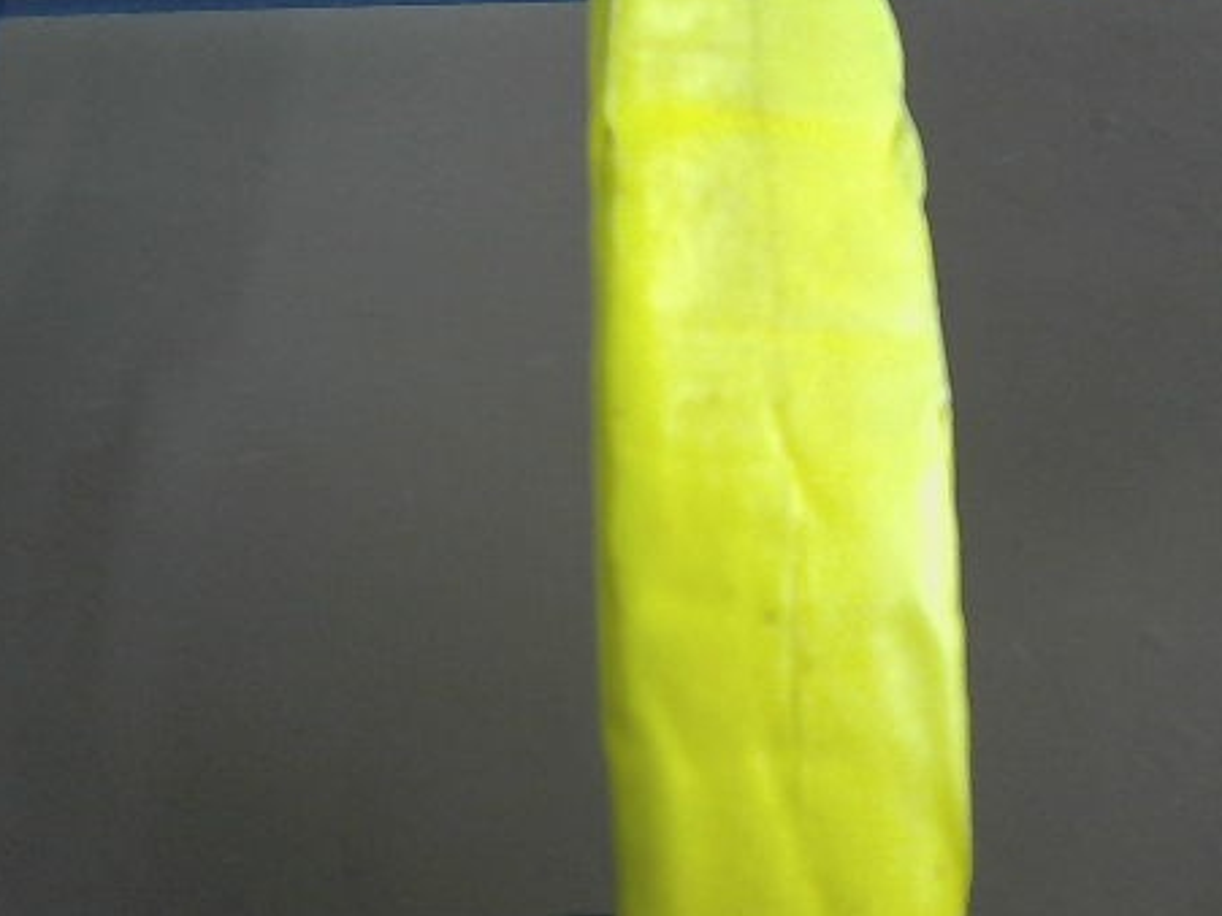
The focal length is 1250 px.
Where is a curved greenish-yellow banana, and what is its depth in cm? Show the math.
Position in the image: (781, 635)
Endpoints: (593, 369), (940, 360)
Size in pixels = √((940 − 593)² + (369 − 360)²) = 347 px
True size ≈ 3.8 cm
Depth = focal length × true size / size in pixels = 1250 × 3.8 / 347 = 13.7 cm
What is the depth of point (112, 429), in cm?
47.1
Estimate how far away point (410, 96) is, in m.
0.43
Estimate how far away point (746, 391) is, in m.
0.13
